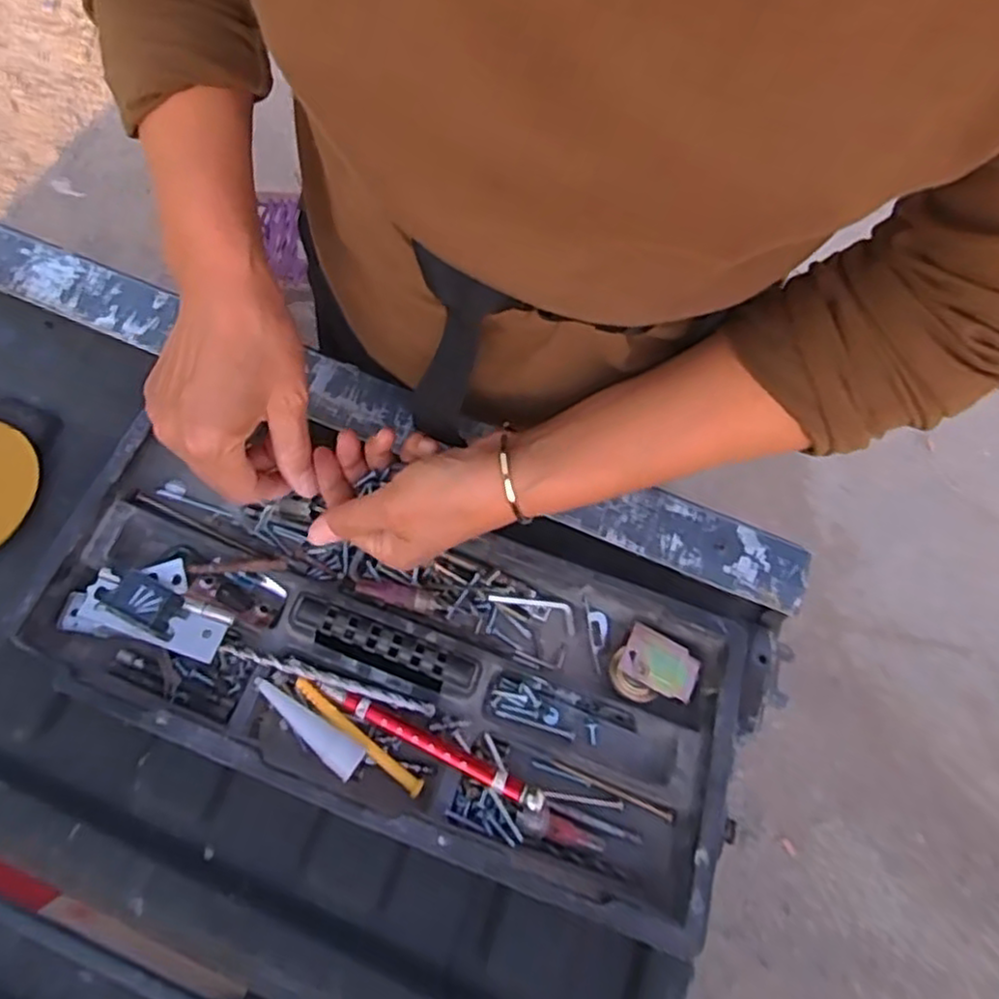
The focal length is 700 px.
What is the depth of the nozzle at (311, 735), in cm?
42.0
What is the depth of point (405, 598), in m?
0.46
